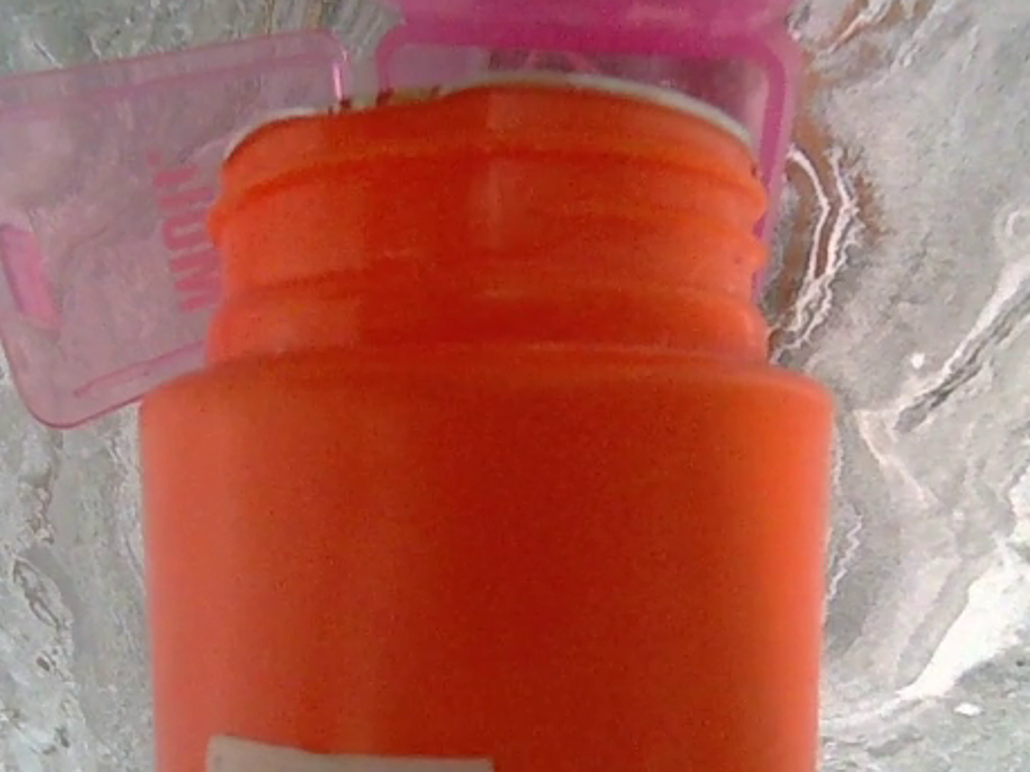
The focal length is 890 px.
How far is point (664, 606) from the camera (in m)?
0.06
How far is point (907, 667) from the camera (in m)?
0.12
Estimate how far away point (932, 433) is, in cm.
10.3
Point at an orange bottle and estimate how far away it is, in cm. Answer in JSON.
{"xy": [486, 480], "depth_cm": 5.6}
